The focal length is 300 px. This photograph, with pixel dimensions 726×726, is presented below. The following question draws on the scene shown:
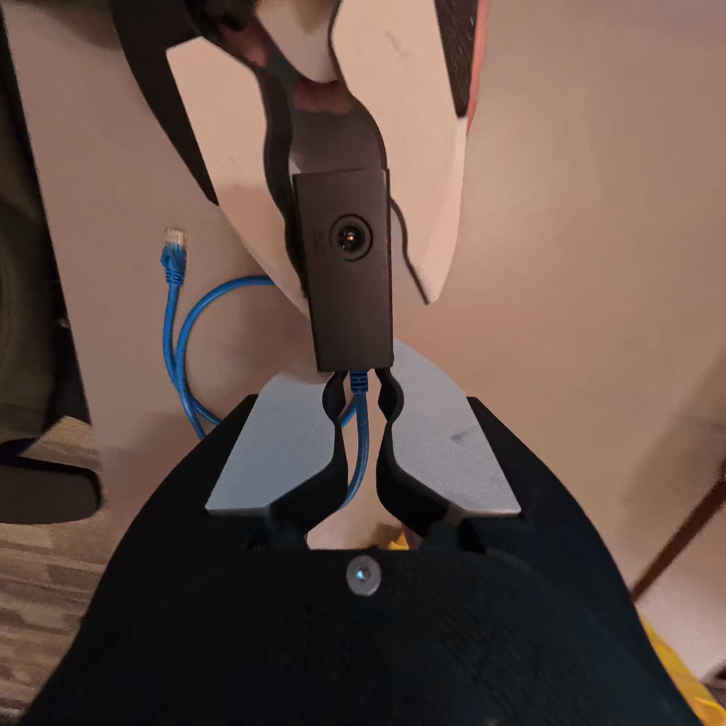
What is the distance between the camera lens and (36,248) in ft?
0.778

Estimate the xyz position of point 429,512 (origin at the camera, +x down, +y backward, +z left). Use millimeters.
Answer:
(33, -67, -15)

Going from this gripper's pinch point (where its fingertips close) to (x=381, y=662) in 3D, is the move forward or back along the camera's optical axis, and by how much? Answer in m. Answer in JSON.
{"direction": "back", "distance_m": 0.103}

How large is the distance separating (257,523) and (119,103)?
0.265 m

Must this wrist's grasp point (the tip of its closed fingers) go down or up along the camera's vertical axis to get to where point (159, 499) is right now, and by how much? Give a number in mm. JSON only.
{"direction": "down", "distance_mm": 37}

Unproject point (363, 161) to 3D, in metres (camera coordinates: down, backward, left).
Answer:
(-0.129, -0.195, 0.000)

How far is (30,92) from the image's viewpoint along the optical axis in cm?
18.8

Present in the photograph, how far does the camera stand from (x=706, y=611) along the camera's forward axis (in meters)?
0.349

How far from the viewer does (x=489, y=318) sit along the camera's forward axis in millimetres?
232

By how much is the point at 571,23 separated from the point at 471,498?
0.254 meters

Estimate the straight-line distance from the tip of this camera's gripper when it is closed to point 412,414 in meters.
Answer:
0.063

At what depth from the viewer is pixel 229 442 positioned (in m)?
0.079

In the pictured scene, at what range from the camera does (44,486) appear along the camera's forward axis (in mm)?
340

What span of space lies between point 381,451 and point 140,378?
0.879ft

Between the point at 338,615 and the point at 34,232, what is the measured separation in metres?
0.342

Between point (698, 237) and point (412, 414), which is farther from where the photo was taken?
point (698, 237)

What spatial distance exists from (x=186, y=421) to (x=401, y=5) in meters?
0.304

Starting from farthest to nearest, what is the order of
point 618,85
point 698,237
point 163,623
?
point 698,237
point 618,85
point 163,623

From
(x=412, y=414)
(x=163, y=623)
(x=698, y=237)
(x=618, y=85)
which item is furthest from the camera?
(x=698, y=237)

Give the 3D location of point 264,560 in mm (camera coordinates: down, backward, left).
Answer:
(34, -52, 17)

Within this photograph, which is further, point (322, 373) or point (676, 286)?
point (676, 286)

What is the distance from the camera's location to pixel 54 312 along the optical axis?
26.1cm

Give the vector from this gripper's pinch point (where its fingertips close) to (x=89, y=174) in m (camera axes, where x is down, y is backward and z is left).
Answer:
(-0.119, -0.060, 0.184)

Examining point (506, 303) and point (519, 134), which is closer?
point (519, 134)

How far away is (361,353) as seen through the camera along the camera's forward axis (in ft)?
0.300

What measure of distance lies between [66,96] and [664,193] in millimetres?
380

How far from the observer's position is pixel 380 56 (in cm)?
7.9
